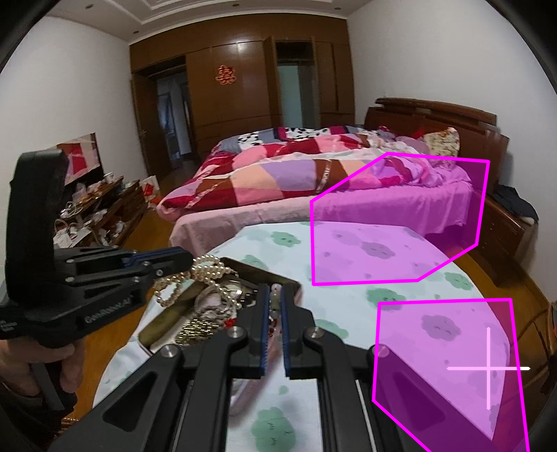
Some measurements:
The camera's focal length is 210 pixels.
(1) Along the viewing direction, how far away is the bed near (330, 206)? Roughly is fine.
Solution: 948 mm
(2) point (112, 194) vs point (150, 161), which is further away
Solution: point (150, 161)
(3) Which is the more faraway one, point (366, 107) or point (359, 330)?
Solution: point (366, 107)
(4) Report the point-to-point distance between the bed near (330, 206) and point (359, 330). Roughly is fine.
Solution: 758 mm
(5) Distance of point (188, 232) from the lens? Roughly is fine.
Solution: 912 mm
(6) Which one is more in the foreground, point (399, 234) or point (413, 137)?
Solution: point (399, 234)
